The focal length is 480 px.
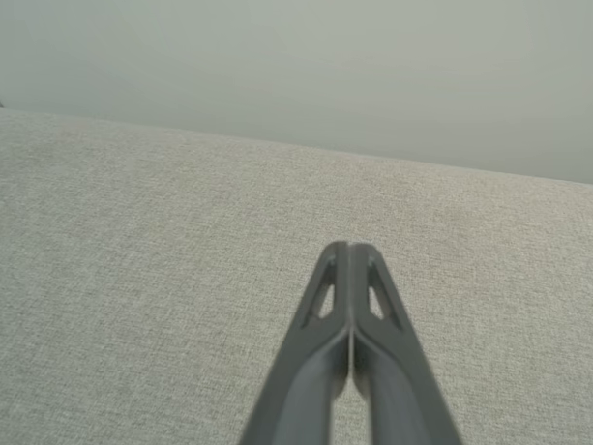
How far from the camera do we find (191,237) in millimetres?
333

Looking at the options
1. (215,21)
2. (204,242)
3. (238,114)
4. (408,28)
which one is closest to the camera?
(204,242)

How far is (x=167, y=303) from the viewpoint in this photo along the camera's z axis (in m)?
0.287

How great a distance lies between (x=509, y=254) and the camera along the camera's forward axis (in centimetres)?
33.0

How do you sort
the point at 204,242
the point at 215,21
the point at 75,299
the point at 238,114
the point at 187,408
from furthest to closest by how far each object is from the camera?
the point at 238,114 > the point at 215,21 > the point at 204,242 > the point at 75,299 > the point at 187,408

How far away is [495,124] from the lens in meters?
0.607

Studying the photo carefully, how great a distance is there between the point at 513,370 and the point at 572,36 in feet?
1.461

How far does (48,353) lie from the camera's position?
0.261 metres

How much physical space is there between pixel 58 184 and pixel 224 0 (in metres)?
0.353

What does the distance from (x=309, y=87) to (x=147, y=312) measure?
0.449 meters

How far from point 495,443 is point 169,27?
62.9 centimetres

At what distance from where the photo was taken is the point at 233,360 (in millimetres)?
256

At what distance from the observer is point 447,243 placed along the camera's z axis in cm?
33.6

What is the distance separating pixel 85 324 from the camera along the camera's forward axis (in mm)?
275

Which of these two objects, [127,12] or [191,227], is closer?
[191,227]

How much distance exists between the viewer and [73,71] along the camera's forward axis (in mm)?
744

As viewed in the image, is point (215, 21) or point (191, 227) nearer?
point (191, 227)

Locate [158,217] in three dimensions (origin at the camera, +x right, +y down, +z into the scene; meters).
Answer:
(-0.099, -0.004, 0.351)

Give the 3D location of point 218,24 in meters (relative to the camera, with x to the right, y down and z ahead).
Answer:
(-0.103, -0.262, 0.632)

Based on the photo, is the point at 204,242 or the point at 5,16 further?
the point at 5,16

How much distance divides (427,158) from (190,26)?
0.372m

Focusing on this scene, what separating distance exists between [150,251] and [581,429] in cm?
27.1

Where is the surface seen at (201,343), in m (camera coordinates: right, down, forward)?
(-0.051, 0.066, 0.265)
